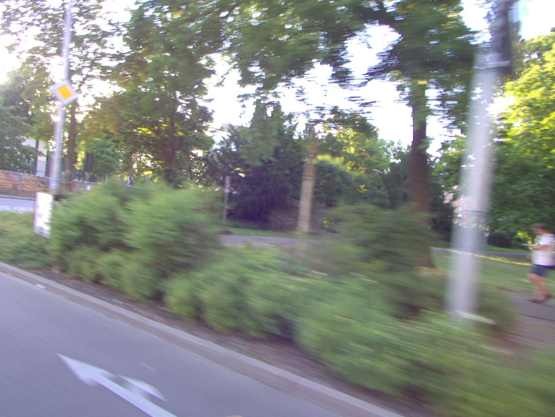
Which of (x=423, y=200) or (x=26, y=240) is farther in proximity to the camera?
(x=423, y=200)

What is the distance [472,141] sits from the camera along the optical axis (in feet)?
13.5

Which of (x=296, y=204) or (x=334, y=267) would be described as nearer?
(x=334, y=267)

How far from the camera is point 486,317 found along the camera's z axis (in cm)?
484

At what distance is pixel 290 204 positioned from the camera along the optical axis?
23677 mm

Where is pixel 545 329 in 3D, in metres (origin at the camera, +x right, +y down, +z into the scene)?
(4.58, 2.00, 6.08)

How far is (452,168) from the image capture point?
2294 cm

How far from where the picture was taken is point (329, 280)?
4836 millimetres

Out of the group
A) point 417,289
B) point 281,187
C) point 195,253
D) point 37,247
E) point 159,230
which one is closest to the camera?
point 159,230

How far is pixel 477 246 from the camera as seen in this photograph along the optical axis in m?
4.03

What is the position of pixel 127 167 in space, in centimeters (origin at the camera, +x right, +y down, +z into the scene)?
(-1063, -278, 2380)

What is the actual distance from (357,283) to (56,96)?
686 cm

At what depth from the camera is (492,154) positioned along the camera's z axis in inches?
157

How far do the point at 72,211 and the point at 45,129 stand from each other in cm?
597

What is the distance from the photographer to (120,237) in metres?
5.72

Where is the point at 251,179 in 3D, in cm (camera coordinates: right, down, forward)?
(-195, -201, 2509)

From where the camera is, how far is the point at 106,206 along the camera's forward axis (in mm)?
5653

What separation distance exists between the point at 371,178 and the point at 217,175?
59.8ft

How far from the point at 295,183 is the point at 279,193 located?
402cm

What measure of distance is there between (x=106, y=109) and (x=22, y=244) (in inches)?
178

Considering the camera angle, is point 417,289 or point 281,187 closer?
point 417,289

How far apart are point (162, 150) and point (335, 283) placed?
15718 mm

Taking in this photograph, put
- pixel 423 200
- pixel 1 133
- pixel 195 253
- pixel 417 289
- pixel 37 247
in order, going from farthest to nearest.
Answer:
pixel 1 133 > pixel 423 200 > pixel 37 247 > pixel 417 289 > pixel 195 253
